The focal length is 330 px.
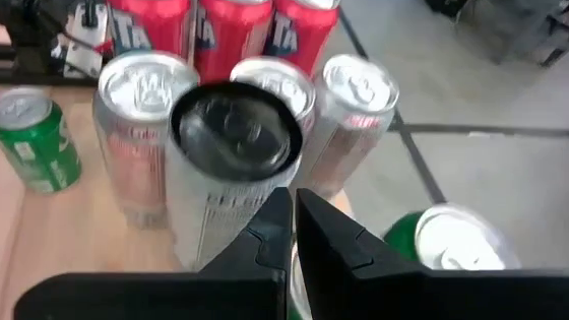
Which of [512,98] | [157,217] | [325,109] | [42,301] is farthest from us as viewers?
[512,98]

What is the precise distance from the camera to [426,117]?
79.49 inches

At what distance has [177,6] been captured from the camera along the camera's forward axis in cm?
24.1

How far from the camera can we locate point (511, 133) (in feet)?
6.995

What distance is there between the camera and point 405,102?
2057 mm

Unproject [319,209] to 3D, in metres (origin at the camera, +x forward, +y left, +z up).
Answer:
(0.088, -0.009, -0.013)

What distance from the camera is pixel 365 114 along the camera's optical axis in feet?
0.705

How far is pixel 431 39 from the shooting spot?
8.585 feet

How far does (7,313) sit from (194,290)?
403 mm

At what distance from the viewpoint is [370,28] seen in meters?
2.482

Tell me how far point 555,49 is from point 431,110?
157.1 cm

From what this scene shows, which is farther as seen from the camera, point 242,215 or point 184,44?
point 184,44

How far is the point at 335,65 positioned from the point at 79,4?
0.555m

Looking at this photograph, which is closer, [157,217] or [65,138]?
[157,217]

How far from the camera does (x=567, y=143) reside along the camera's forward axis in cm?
220.7

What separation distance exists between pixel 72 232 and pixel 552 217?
2.155m

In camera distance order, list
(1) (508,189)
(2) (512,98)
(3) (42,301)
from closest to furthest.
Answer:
(3) (42,301), (1) (508,189), (2) (512,98)

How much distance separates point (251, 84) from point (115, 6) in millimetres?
160

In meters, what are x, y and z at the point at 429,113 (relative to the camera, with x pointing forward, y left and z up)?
(2.045, -0.881, 0.287)

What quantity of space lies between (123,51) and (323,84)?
0.546ft

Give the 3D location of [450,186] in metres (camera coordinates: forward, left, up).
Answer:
(1.735, -0.849, -0.133)

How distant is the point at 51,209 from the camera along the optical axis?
0.375 metres

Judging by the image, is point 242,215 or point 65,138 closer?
point 242,215
